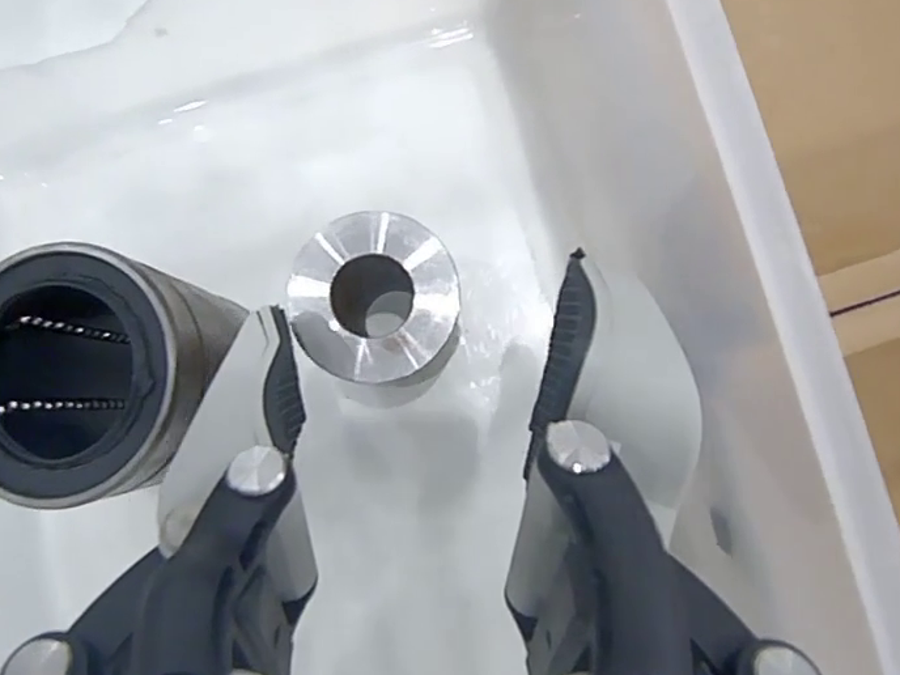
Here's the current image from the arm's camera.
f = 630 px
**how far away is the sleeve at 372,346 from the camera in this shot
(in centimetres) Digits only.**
13.4

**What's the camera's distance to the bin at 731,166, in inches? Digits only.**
3.4

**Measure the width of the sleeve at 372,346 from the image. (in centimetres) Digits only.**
3.8

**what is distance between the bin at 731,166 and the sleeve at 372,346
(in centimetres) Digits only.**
7.8

